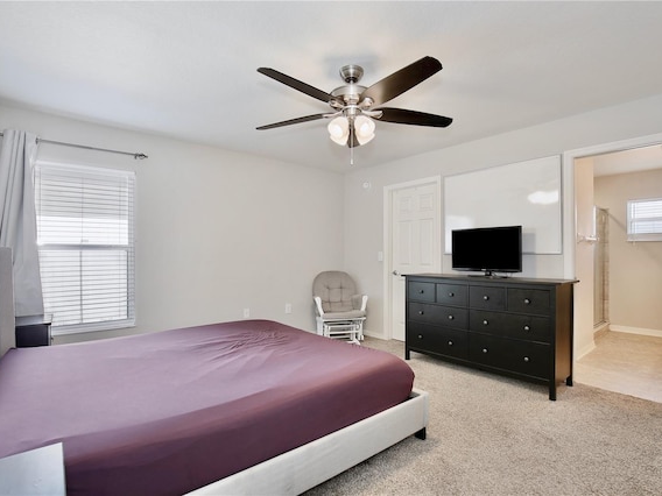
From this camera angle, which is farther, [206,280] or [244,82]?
[206,280]

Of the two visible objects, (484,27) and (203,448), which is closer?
(203,448)

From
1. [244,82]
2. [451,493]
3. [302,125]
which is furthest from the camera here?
[302,125]

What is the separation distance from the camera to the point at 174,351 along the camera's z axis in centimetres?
237

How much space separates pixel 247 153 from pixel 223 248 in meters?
1.25

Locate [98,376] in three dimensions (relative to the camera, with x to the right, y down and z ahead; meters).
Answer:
(-1.19, 0.66, 1.88)

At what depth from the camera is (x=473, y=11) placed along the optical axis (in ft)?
6.09

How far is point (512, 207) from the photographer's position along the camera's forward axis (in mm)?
3730

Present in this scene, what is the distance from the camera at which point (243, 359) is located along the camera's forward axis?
7.05ft

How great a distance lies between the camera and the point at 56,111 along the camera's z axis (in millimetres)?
3279

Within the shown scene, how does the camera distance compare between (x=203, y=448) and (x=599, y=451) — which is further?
(x=599, y=451)

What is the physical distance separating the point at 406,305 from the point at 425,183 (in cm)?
159

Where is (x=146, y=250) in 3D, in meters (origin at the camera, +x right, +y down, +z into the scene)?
(-1.95, 0.03, 3.87)

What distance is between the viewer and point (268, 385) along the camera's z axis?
1721mm

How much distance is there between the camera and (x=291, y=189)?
5.04 meters

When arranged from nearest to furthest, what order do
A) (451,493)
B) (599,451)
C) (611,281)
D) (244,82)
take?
(451,493) → (599,451) → (244,82) → (611,281)

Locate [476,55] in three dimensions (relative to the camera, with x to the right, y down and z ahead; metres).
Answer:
(0.93, -1.23, 2.27)

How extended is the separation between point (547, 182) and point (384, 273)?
2.31 meters

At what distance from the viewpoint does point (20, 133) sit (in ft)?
10.2

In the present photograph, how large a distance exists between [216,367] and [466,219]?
320 centimetres

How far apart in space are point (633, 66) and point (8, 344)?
4661 mm

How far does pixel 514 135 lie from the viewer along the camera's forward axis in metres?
3.70

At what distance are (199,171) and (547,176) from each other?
147 inches
